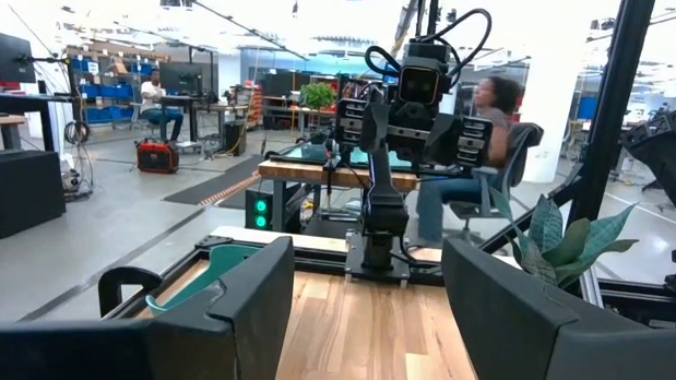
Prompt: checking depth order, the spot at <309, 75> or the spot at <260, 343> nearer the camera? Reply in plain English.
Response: The spot at <260, 343> sits closer.

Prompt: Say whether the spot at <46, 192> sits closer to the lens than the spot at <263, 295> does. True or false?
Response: false

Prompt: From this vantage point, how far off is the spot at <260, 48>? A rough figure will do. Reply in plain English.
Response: The depth is 17 ft.

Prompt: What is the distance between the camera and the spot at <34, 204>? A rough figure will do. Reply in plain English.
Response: That's 9 ft.

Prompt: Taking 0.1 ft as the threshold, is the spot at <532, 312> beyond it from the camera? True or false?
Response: true

